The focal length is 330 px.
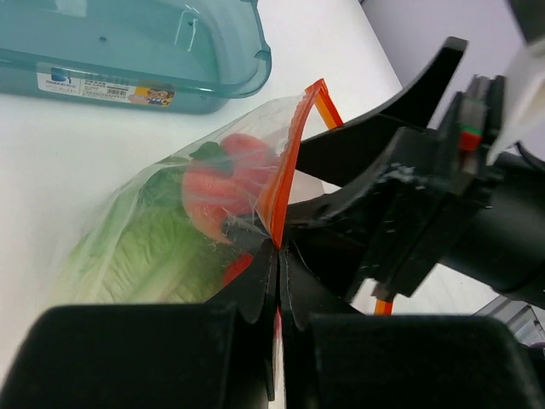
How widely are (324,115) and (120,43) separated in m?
0.333

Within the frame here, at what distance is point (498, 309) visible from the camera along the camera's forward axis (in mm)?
581

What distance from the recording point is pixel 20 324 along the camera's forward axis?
0.268 m

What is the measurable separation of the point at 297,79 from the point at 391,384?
565 mm

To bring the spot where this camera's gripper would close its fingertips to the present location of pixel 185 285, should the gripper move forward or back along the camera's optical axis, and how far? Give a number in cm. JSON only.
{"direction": "forward", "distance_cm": 8.8}

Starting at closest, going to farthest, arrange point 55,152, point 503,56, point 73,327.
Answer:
point 73,327 < point 55,152 < point 503,56

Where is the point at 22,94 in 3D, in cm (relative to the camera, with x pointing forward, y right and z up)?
(32.6, -25.2, 11.0)

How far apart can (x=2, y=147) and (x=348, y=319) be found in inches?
15.25

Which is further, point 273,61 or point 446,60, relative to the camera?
point 273,61

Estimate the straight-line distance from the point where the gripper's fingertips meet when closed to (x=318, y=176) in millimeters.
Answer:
89

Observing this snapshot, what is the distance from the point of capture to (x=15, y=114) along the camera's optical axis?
32.5cm

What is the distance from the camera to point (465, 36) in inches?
24.59

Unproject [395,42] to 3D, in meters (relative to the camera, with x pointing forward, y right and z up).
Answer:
(0.739, 0.266, 0.365)

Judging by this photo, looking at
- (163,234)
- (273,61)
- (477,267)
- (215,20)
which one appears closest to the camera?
(477,267)

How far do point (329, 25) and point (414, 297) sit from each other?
0.534m

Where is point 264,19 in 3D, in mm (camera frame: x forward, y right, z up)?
(569, -22, 320)

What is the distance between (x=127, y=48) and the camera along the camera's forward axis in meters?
0.414

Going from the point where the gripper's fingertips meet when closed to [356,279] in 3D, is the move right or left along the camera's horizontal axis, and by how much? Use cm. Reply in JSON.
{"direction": "right", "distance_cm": 3.4}

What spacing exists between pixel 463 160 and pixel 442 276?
1.636 ft

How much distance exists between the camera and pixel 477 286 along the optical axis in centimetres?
57.7

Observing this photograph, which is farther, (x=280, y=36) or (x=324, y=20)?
(x=324, y=20)

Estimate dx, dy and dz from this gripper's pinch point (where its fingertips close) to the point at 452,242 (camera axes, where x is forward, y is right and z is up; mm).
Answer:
(-29, 63, 6)

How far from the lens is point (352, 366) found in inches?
1.20

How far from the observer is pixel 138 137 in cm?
37.7

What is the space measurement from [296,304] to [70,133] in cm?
35.7

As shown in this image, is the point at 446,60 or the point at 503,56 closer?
the point at 446,60

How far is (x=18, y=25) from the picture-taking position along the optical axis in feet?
1.180
